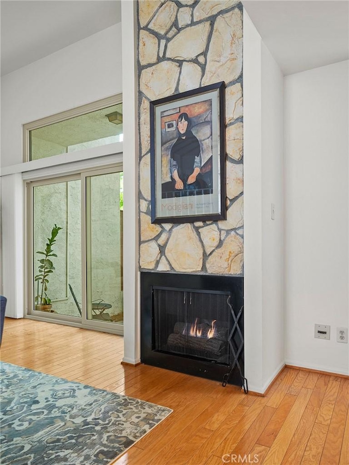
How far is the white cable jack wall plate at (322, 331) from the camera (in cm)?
272.1
